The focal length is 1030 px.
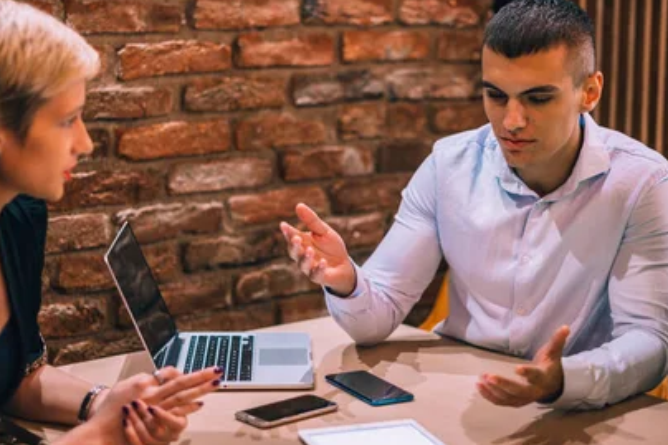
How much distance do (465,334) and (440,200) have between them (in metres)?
0.30

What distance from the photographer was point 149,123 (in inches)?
100

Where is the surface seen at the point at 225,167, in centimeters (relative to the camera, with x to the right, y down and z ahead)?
(-28, -14, 268)

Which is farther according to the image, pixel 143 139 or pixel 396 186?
pixel 396 186

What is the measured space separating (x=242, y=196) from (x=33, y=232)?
3.36 ft

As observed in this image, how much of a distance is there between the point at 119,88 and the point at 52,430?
103 centimetres

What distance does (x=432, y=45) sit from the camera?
299 cm

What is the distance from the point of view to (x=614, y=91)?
3.12m

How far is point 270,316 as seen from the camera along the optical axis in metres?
2.83

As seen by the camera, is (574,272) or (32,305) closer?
(32,305)

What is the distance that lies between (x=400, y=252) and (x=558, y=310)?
1.20 ft

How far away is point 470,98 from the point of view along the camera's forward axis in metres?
3.09

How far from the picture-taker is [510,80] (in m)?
1.99

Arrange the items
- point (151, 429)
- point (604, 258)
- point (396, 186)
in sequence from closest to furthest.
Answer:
point (151, 429) → point (604, 258) → point (396, 186)

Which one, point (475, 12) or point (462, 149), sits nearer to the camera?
point (462, 149)

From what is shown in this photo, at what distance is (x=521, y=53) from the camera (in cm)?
198

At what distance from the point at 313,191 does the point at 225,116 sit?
35 cm

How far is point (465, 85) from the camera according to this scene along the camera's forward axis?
307 centimetres

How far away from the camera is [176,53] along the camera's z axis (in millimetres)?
2547

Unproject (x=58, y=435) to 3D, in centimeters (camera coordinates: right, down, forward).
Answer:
(-44, 34, 167)

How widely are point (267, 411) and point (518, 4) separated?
97 centimetres

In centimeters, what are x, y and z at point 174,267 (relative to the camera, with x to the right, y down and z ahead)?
(-41, 11, 264)

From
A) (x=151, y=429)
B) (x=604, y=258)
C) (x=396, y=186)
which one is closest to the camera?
(x=151, y=429)
